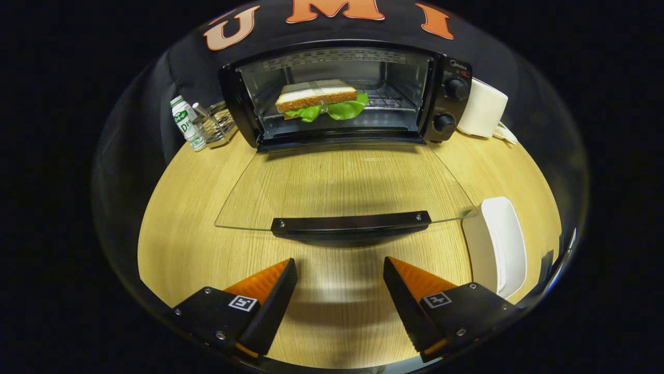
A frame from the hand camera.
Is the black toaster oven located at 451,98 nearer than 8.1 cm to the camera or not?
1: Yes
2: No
2: No
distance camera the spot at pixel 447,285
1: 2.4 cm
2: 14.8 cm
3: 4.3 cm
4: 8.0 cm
4: 8.0 cm
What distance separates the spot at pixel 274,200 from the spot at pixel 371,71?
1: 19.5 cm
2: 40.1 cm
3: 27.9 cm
2: 40.1 cm
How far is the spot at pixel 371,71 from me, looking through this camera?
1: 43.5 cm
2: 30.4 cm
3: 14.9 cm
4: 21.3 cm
2: 30.4 cm
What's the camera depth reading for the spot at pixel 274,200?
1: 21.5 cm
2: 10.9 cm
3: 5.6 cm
1: 21.5 cm
